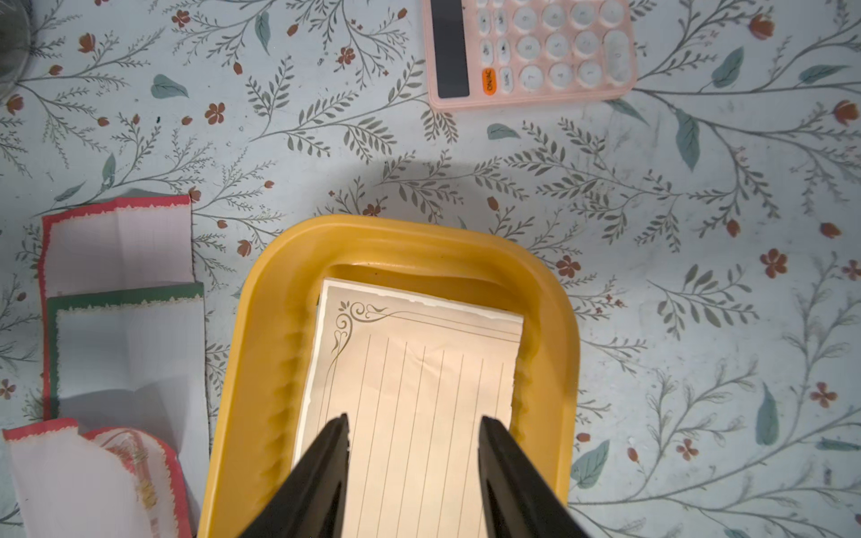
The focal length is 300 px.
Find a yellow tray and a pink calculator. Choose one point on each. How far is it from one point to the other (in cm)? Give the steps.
Yellow tray: at (270, 333), depth ≈ 16.5 cm
Pink calculator: at (509, 51), depth ≈ 20.5 cm
Offset in the image plane ≈ 22.2 cm
Depth offset = 20.5 − 16.5 = 4.0 cm
Total distance = √(offset in the image plane² + depth offset²) = √(22.2² + 4.0²) = 22.6 cm
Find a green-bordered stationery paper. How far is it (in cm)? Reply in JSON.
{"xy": [127, 350], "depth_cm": 21.8}
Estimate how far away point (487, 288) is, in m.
0.20
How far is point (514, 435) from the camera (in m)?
0.18
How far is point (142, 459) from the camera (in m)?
0.20
